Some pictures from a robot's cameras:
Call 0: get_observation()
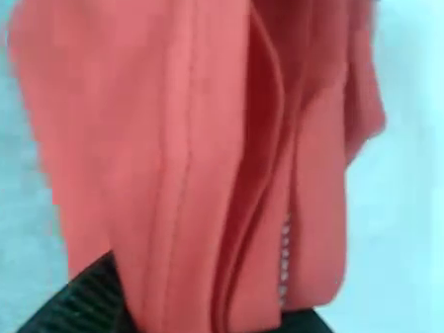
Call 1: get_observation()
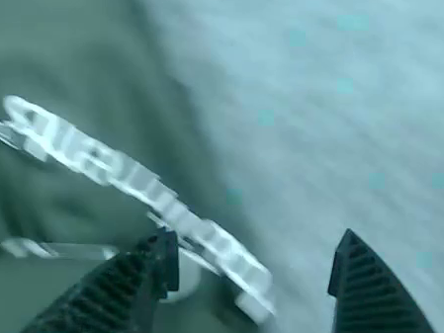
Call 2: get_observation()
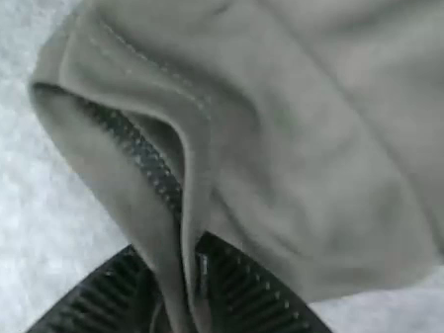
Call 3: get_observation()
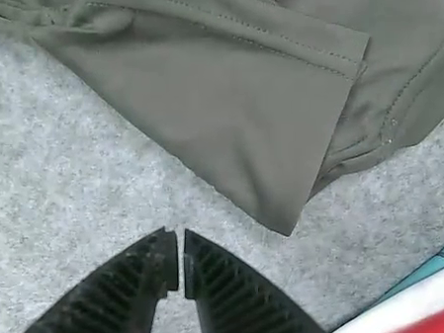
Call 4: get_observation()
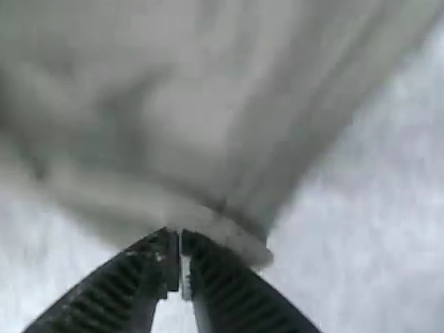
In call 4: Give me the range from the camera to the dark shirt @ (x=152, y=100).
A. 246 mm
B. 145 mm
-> B. 145 mm
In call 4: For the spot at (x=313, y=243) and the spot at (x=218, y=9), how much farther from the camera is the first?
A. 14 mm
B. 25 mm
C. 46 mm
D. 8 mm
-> C. 46 mm
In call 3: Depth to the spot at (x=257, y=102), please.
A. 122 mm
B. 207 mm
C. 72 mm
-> B. 207 mm
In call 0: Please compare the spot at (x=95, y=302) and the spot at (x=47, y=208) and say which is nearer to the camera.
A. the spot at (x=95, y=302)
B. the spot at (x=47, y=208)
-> A. the spot at (x=95, y=302)
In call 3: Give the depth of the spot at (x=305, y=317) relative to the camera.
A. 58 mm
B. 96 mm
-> B. 96 mm
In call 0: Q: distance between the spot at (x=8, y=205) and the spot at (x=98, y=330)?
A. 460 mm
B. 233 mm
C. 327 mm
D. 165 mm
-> D. 165 mm
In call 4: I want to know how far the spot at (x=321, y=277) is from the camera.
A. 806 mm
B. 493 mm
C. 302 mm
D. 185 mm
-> D. 185 mm
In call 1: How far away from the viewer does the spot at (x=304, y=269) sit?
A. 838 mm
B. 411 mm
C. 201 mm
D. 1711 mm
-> C. 201 mm
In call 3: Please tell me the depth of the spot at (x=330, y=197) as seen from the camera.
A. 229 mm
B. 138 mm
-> A. 229 mm
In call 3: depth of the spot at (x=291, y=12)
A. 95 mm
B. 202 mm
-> B. 202 mm
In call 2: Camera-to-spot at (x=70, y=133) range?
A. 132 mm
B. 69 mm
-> A. 132 mm
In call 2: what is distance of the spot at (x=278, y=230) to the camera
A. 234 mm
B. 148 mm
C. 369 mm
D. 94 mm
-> B. 148 mm
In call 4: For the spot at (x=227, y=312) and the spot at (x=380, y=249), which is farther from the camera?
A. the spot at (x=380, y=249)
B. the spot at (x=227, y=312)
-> A. the spot at (x=380, y=249)
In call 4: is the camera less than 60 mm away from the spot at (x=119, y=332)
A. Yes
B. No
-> B. No
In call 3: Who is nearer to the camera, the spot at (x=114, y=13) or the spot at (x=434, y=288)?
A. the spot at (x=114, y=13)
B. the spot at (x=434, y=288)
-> A. the spot at (x=114, y=13)
